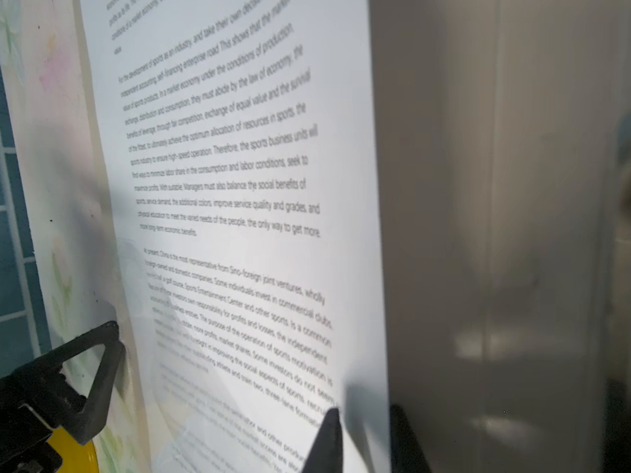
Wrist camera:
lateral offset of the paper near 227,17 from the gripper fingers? 4.1 cm left
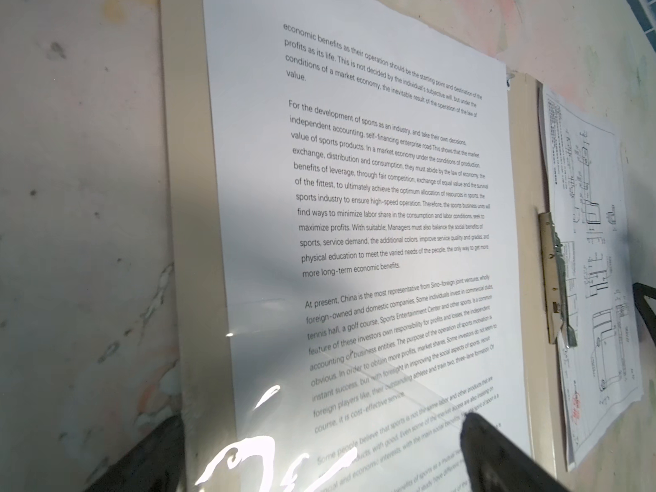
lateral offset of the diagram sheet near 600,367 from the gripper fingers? 30.7 cm right
